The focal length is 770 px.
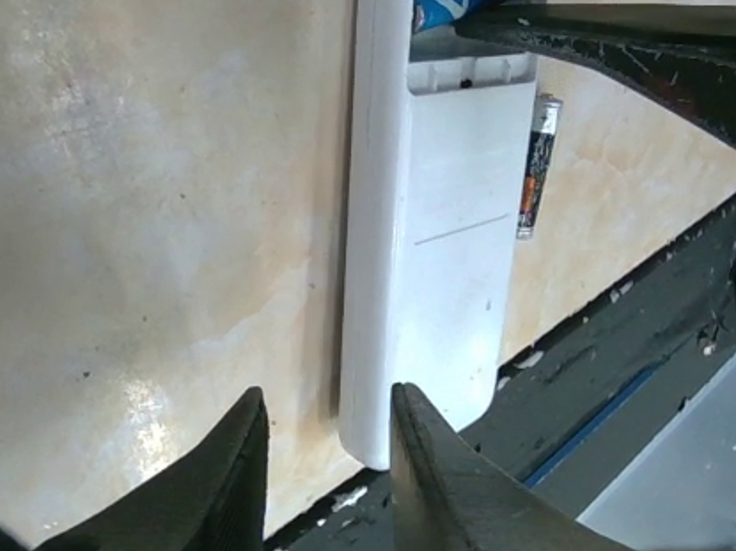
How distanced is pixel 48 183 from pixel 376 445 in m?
0.113

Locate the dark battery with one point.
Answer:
(540,162)

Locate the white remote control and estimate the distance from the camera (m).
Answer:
[433,232], 0.187 m

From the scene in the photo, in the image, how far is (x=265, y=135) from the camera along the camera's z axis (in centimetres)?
16.1

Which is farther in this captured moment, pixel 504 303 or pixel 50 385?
pixel 504 303

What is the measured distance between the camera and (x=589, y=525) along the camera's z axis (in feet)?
1.265

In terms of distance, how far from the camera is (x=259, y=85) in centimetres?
15.6

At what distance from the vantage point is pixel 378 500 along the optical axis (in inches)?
9.53

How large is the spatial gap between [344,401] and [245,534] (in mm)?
102

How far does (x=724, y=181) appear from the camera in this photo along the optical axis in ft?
1.212

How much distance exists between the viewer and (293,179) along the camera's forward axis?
17.1cm

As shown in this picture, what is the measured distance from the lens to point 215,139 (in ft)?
0.499

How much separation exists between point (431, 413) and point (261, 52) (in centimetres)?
7.8

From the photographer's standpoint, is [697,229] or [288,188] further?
[697,229]

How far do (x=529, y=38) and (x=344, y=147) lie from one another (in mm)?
47

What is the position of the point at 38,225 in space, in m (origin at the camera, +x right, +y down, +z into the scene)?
(-0.057, -0.009, 0.131)

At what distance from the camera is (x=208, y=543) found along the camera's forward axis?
75 millimetres

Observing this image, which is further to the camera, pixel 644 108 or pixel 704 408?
pixel 704 408

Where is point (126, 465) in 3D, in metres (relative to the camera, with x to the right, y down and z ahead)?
(-0.053, 0.041, 0.163)
